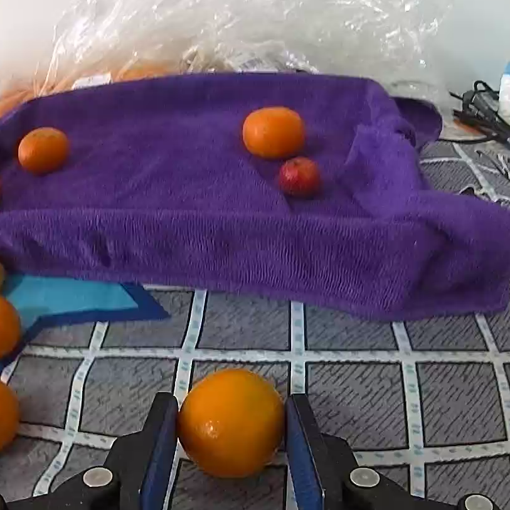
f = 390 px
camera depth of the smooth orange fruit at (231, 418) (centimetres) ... 10
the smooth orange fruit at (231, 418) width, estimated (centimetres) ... 3
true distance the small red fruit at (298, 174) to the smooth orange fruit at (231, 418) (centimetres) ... 14
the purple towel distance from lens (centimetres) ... 22
